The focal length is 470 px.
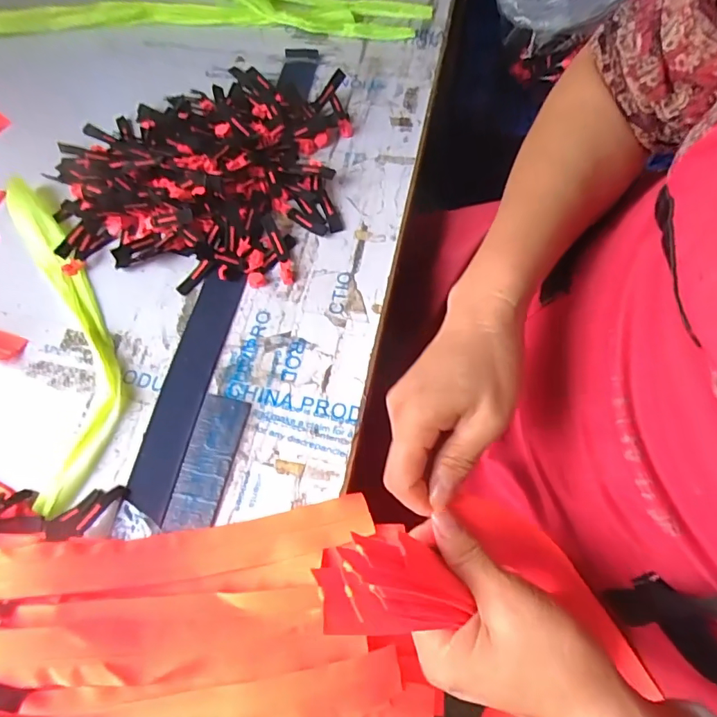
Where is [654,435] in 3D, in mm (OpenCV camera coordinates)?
(167, 44, 264)

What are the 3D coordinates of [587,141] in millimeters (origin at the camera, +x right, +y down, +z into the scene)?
(152, -144, 310)

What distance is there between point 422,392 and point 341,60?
0.448 m

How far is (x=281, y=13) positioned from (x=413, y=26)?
154 millimetres

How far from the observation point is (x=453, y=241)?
1.640 ft

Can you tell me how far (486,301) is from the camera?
278 mm

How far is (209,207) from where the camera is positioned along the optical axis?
43.2 centimetres

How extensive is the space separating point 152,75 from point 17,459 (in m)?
0.458

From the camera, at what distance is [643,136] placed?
0.319 meters

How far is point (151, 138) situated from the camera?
17.65 inches

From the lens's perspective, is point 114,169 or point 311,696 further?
point 114,169

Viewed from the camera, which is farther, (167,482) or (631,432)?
(167,482)

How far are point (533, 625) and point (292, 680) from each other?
15.6 centimetres

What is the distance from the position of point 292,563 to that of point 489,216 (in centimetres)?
37.3

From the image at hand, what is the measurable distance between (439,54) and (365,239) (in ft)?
0.805

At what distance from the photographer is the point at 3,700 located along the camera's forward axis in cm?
27.0

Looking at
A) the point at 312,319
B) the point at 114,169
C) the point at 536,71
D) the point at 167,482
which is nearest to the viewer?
the point at 167,482

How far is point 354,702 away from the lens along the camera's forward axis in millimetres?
294

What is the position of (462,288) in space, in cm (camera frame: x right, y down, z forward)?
(6.6, -4.4, 29.6)

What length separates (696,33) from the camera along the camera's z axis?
0.765 ft

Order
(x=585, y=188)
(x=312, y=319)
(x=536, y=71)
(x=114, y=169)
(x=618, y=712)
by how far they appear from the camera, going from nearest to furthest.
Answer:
(x=618, y=712)
(x=585, y=188)
(x=312, y=319)
(x=114, y=169)
(x=536, y=71)

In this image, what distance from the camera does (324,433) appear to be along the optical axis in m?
0.369

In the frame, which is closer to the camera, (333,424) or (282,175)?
(333,424)
